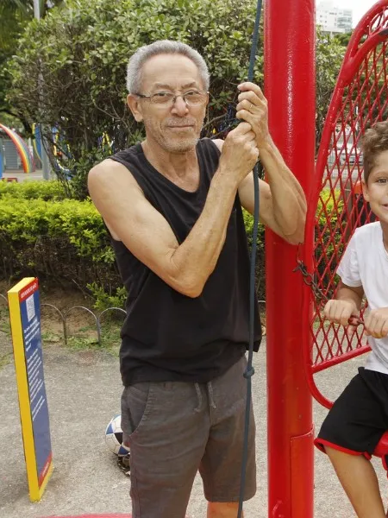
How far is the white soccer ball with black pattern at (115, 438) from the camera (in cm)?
329.7
